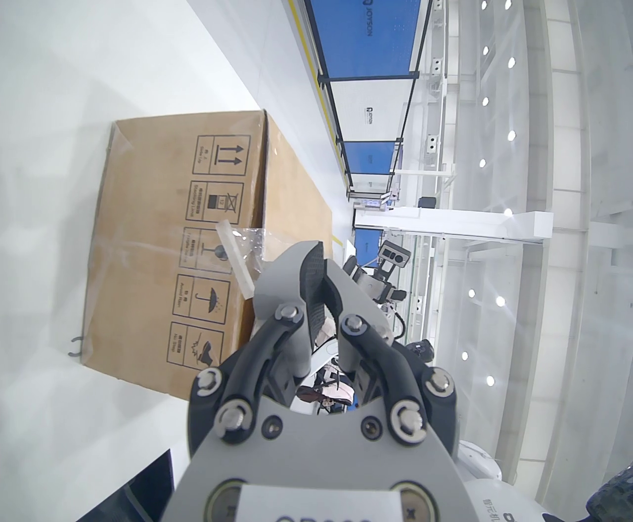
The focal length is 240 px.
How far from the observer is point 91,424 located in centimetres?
21.8

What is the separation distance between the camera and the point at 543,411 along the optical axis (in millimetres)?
4561

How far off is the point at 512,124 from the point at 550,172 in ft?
4.692

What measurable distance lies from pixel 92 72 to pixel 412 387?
0.327m

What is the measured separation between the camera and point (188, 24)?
272 mm

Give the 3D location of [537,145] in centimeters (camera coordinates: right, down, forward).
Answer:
(499.6, -269.8, 513.0)

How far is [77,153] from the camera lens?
0.188 meters

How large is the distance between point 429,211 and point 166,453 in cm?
635.6

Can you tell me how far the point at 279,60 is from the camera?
5.805 ft

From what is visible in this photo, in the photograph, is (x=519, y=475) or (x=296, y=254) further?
(x=519, y=475)

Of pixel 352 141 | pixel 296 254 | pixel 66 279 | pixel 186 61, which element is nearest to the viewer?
pixel 296 254

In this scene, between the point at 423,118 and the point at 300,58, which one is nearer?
the point at 300,58

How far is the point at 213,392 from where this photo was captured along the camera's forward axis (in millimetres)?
70

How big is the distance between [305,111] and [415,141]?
427.3 centimetres

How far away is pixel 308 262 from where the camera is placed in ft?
0.365

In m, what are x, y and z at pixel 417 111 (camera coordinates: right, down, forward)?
(2.240, -3.526, 5.437)

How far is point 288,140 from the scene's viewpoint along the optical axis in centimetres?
218.4

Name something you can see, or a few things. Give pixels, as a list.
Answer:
- box (163, 238)
